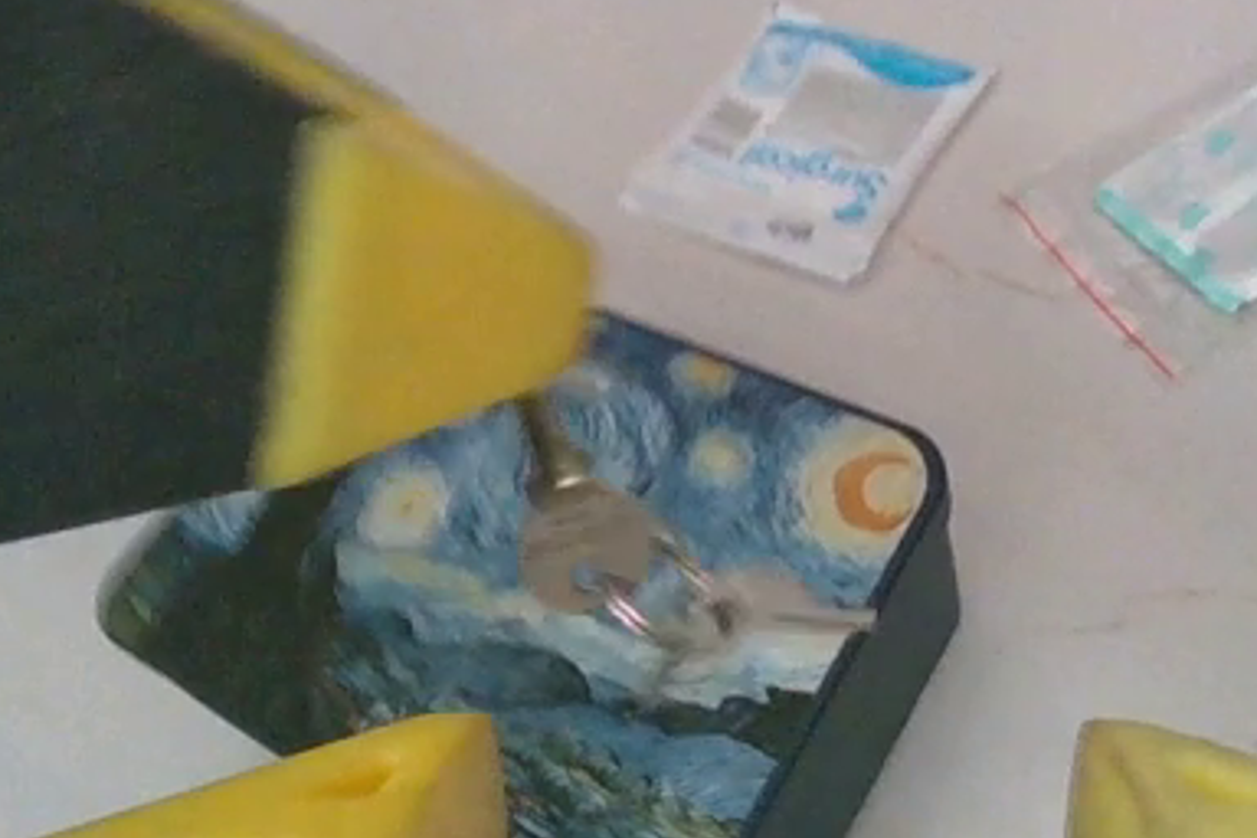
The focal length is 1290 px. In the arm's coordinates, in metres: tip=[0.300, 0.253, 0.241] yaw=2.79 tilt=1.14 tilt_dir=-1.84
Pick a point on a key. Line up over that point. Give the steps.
Key: pixel (577, 567)
Where the gripper would land: below the picture
Gap right in the picture ~ -0.075 m
Gap up in the picture ~ 0.101 m
Picture right, in the arm's axes = (cos(yaw), sin(yaw)) = (cos(2.79), sin(2.79)) = (-0.939, 0.344)
Picture up, in the arm's axes = (-sin(yaw), cos(yaw)) = (-0.344, -0.939)
Move = gap right * picture right + gap up * picture up = -0.075 * (-0.939, 0.344) + 0.101 * (-0.344, -0.939) = (0.036, -0.121) m
New position = tip + move = (0.300, 0.253) + (0.036, -0.121) = (0.336, 0.132) m
Length of the move = sqrt(0.036**2 + (-0.121)**2) = 0.126 m
Lined up before the move (within 0.02 m)? 0.126 >= 0.02, so no
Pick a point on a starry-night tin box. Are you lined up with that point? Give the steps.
Starry-night tin box: pixel (689, 793)
Where the gripper would land: below the picture
Gap right in the picture ~ -0.048 m
Gap up in the picture ~ 0.052 m
Picture right, in the arm's axes = (cos(yaw), sin(yaw)) = (cos(2.79), sin(2.79)) = (-0.939, 0.344)
Picture up, in the arm's axes = (-sin(yaw), cos(yaw)) = (-0.344, -0.939)
Move = gap right * picture right + gap up * picture up = -0.048 * (-0.939, 0.344) + 0.052 * (-0.344, -0.939) = (0.027, -0.065) m
New position = tip + move = (0.300, 0.253) + (0.027, -0.065) = (0.327, 0.188) m
Length of the move = sqrt(0.027**2 + (-0.065)**2) = 0.070 m
Lined up (within 0.02 m)? 0.070 >= 0.02, so no
